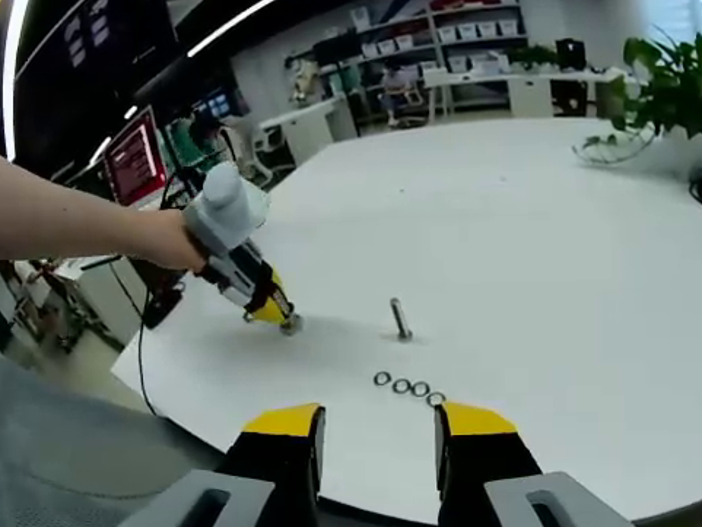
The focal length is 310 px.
Identify the one closer to the camera: the surface at <155, 240> or the surface at <410, 79>.
Options: the surface at <410, 79> | the surface at <155, 240>
Answer:
the surface at <155, 240>
How far is the surface at <244, 66> from me, looking through this camera?
Options: 7.8ft | 15.8ft | 65.3ft | 32.1ft
Answer:
15.8ft
The surface at <485, 318> closer than 0.5ft to the lens?
Options: No | Yes
Answer:
No
Could you estimate how far the surface at <272, 132> is from the camera?
Options: 11.7ft | 7.6ft
Answer:
11.7ft
The surface at <311, 72> or the surface at <352, 16>, which one's closer?
Options: the surface at <352, 16> | the surface at <311, 72>
Answer:
the surface at <311, 72>
Based on this photo, what's the distance between the surface at <352, 16> and the surface at <311, 72>?
Options: 12.3ft | 6.2ft | 24.6ft | 3.1ft
Answer:
6.2ft
